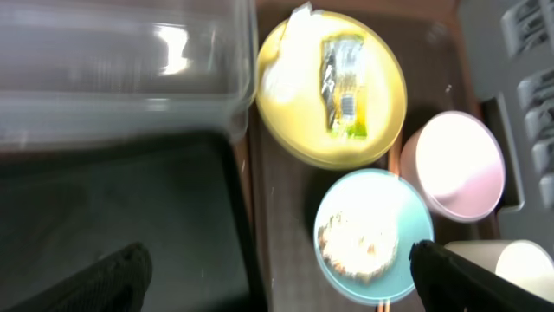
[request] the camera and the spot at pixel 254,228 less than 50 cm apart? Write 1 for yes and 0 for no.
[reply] 1
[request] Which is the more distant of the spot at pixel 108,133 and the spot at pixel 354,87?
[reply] the spot at pixel 354,87
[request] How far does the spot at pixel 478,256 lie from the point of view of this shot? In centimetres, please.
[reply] 27.6 cm
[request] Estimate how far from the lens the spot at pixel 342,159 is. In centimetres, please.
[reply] 31.7 cm
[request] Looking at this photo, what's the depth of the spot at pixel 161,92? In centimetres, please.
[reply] 28.9 cm
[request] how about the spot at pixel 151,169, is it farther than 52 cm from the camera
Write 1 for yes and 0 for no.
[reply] 0
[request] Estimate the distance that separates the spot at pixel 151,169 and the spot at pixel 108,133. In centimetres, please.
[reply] 4.9 cm
